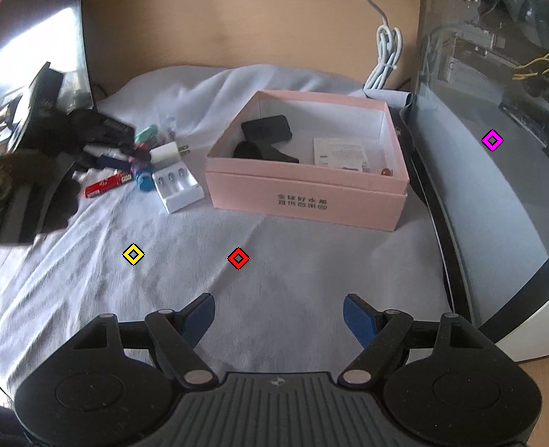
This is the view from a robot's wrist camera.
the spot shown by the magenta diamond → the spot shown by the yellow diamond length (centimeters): 36.0
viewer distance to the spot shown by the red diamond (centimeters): 25.8
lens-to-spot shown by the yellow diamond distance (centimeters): 26.5
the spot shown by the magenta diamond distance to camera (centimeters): 15.6
